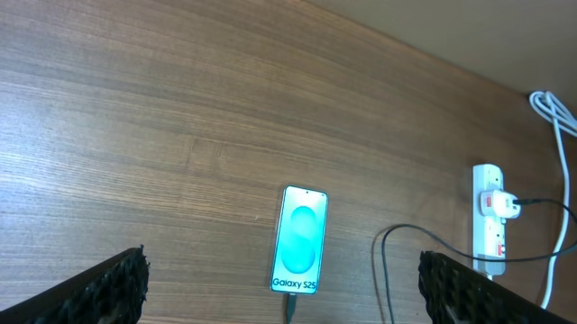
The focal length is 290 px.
Query: distance from camera to the spot at (411, 224)? Use a full sentence.
Result: Relative to the camera, the spot at (411, 224) sits at a depth of 19.8 inches.
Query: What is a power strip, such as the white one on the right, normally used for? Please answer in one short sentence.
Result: It is normally used to supply electricity from one wall outlet to several devices.
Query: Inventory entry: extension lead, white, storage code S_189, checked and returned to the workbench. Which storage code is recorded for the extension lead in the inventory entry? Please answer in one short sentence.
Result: The recorded storage code is S_189.
Query: How much farther off is the phone seen at (299, 238) than the spot at (483, 304)? Use a full sentence.
Result: In this image, the phone seen at (299, 238) is behind the spot at (483, 304) by roughly 13.7 inches.
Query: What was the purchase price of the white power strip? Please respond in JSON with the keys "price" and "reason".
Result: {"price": null, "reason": "The purchase price cannot be determined from the photo."}
Query: Give me the depth of the spot at (430, 202). Use a full sentence.
Result: The spot at (430, 202) sits 20.9 inches from the camera.
Query: I want to know how far the spot at (70, 196) is from the camera. Use a full sentence.
Result: Seen from the camera, the spot at (70, 196) lies at a depth of 13.1 inches.
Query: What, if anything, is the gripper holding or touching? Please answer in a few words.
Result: Nothing; the gripper is empty.
